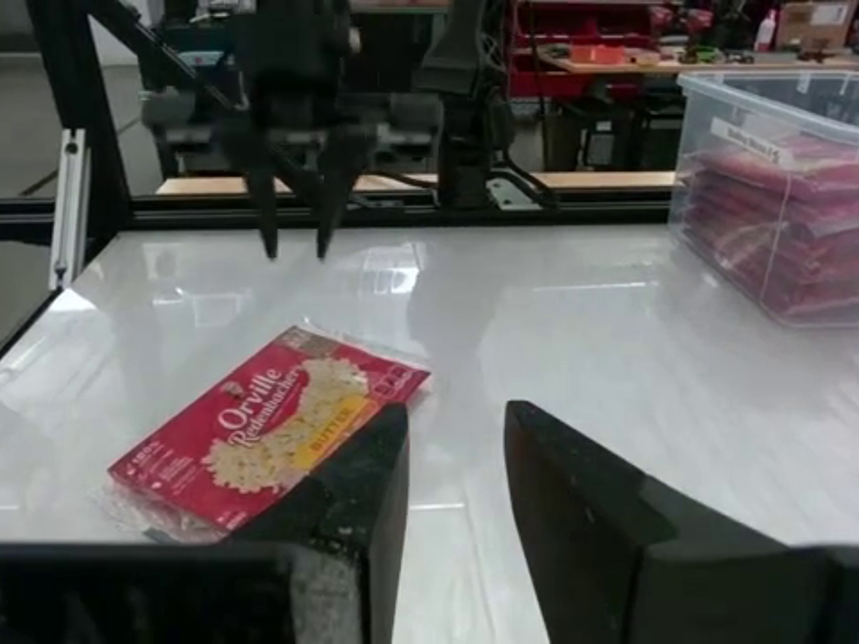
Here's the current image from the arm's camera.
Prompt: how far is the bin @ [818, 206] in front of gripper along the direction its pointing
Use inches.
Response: 11.5 in

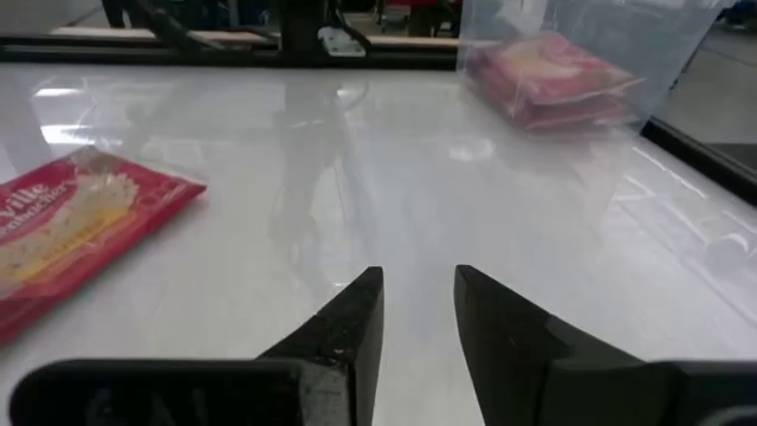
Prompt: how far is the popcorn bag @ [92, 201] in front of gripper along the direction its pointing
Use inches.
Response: 4.9 in

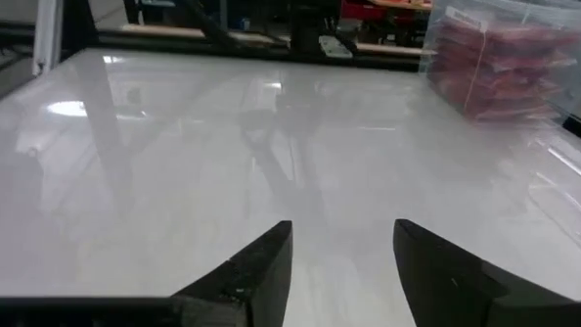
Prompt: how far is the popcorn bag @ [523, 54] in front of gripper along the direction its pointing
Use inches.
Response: 12.1 in

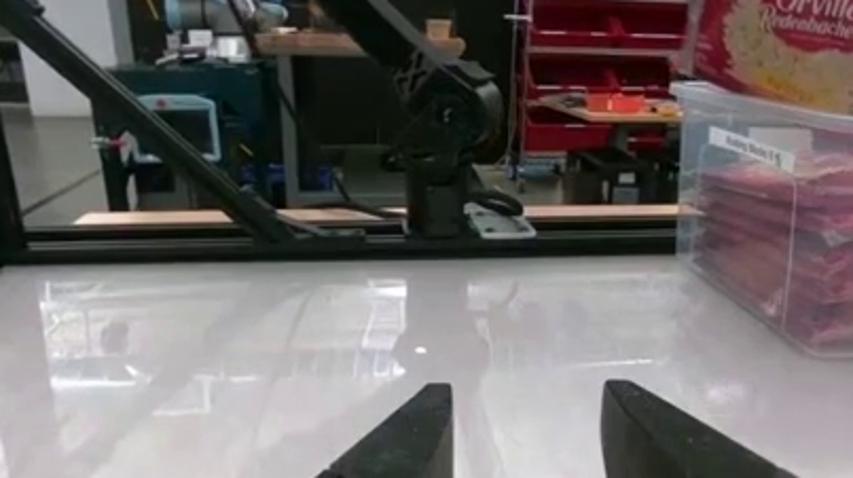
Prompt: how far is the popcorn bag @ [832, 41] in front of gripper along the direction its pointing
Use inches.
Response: 13.1 in

